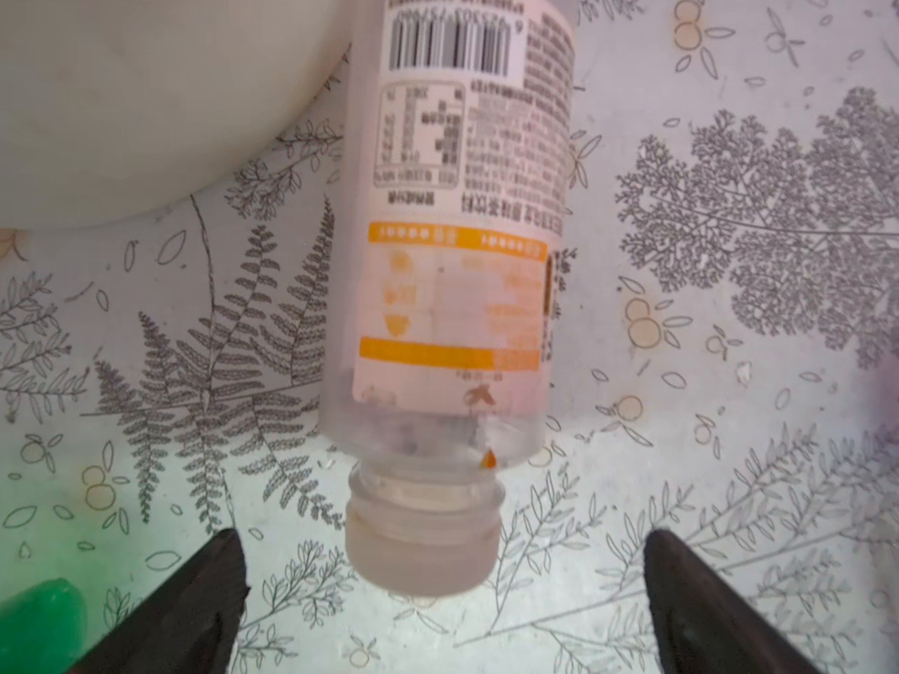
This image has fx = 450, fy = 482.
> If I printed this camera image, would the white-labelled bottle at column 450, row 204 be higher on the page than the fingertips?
Yes.
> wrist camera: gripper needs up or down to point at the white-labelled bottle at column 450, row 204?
In the wrist camera frame, the gripper points at the white-labelled bottle at column 450, row 204 by going up.
